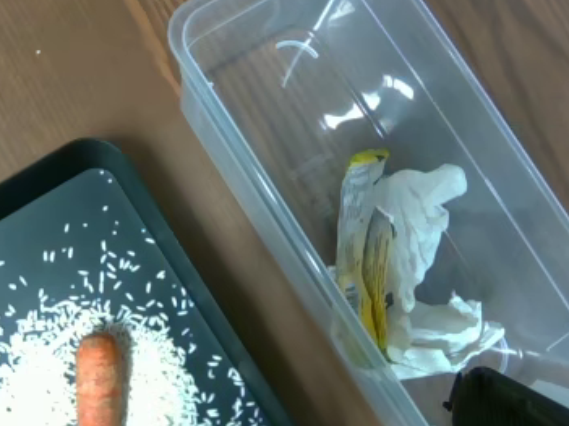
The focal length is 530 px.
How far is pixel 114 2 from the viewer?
353 mm

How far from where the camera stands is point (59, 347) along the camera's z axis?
0.313 metres

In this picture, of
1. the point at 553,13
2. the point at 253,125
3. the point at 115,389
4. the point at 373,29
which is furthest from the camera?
the point at 553,13

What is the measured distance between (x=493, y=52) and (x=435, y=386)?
255 mm

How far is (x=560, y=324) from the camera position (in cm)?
35.1

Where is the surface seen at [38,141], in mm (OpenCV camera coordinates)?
(-163, -47, 328)

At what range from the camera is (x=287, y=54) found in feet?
1.250

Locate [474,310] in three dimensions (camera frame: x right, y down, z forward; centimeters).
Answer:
(11.5, 6.0, 34.6)

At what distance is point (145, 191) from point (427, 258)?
0.591ft

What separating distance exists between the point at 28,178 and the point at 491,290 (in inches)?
12.39

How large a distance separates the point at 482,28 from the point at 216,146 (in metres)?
0.246

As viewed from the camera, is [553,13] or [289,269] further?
[553,13]

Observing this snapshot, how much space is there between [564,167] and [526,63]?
0.279 feet

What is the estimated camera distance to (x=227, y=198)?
358mm

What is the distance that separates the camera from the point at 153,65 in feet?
1.168

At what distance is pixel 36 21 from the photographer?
33.7cm

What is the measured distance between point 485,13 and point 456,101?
15.8cm

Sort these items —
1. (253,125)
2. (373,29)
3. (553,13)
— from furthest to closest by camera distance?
1. (553,13)
2. (253,125)
3. (373,29)

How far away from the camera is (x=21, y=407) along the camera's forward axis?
304mm

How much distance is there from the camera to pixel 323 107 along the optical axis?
0.383m

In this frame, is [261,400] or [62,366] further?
[261,400]

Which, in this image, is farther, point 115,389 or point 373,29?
point 373,29

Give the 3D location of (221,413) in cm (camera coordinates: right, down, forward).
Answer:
(-4.1, 12.9, 33.6)
